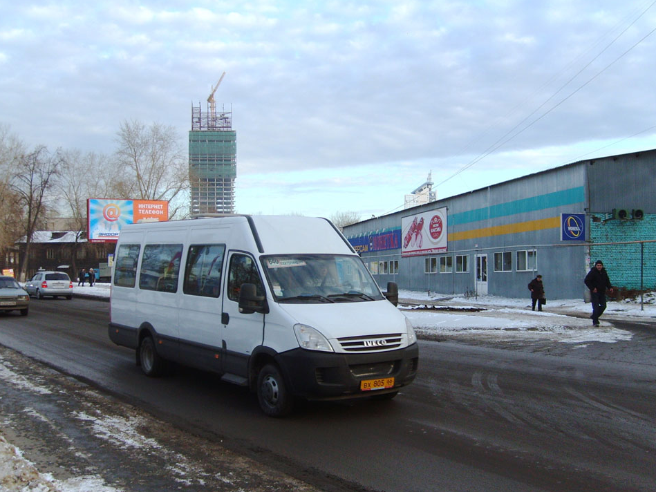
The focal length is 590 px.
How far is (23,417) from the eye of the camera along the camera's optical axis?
6.99m

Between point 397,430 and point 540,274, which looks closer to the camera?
point 397,430

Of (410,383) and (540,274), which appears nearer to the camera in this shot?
(410,383)

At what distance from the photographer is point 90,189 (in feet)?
243

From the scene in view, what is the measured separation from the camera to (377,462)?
208 inches

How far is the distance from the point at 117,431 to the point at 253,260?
2.48m

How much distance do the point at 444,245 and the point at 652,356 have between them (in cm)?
2598

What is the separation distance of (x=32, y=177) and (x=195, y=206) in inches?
692

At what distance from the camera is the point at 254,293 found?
6.84 metres

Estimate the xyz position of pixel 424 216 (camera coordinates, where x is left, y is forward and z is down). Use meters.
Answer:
(-6.48, 40.11, -1.98)

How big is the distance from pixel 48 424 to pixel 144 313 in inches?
127

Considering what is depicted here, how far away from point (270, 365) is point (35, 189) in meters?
65.0

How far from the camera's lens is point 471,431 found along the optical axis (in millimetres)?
6274

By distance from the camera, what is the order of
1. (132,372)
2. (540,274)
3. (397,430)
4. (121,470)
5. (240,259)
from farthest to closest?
(540,274), (132,372), (240,259), (397,430), (121,470)

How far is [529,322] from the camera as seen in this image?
1742 cm

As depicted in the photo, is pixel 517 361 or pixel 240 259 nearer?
pixel 240 259

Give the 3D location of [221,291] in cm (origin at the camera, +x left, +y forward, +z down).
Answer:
(139, 775, 59)

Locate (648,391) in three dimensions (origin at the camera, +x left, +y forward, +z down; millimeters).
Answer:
(-4450, 8229, 2024)

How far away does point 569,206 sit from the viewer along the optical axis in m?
26.9

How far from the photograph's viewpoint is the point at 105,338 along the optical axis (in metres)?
14.8

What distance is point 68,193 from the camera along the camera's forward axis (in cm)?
7475

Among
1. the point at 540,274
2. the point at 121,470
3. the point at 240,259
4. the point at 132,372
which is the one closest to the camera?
the point at 121,470

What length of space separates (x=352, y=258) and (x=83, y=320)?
1483cm
